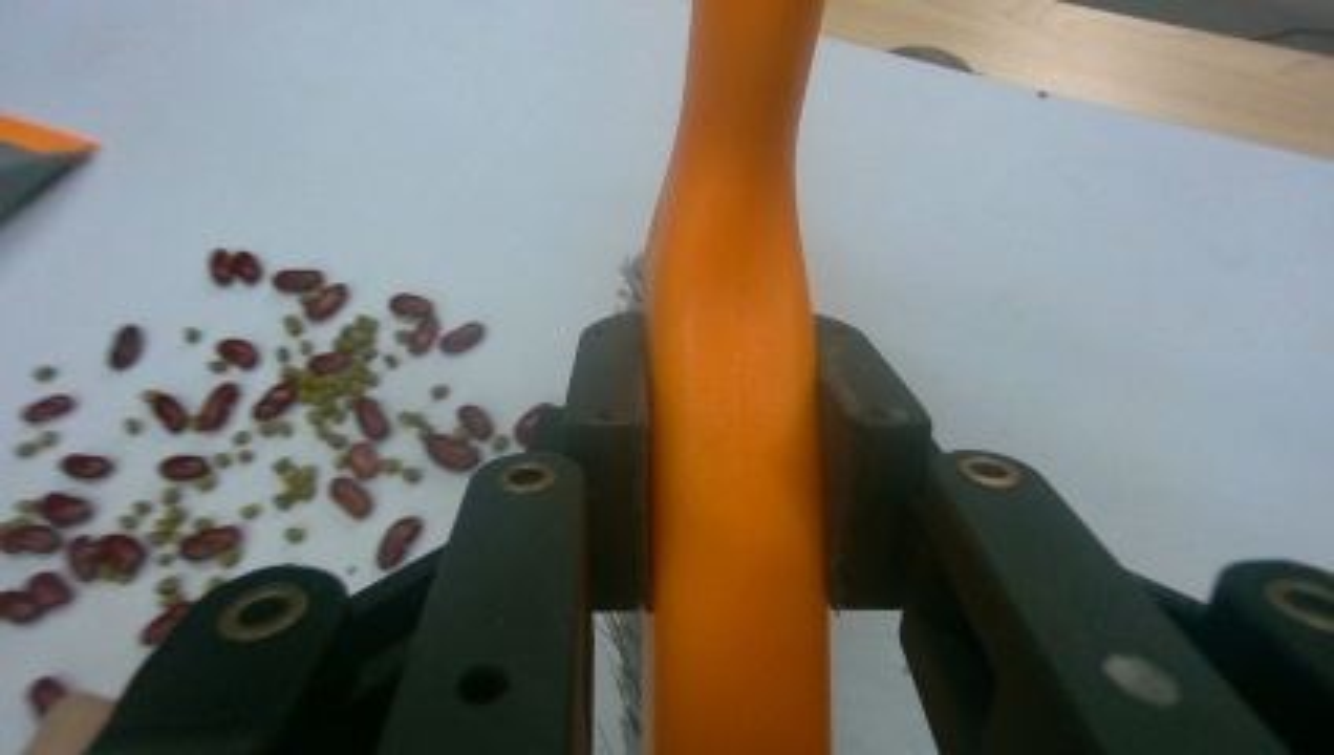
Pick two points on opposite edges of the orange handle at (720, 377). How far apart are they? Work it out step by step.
True span ≈ 1.8 cm
Opposite edges: (652, 377), (813, 377)
Apparent span = 813 − 652 = 161 px
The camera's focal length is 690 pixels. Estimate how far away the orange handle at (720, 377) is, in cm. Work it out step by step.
Depth = focal length × true span ÷ apparent span = 690 × 1.8 ÷ 161 = 7.7 cm
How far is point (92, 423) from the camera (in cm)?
21.7
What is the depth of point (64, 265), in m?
0.251
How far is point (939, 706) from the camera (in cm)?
7.0
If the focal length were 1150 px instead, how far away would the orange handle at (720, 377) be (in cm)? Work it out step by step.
Depth = focal length × true span ÷ apparent span = 1150 × 1.8 ÷ 161 = 12.9 cm
